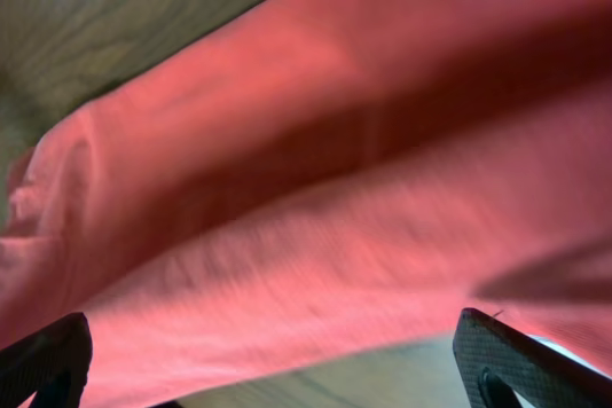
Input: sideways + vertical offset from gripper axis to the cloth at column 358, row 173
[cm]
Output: 3.3 cm right and 2.3 cm up.
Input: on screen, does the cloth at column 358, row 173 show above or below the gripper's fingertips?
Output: Above.
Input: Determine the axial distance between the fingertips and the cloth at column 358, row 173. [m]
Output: 0.062 m.
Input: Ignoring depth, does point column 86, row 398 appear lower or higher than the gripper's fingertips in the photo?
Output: Lower.
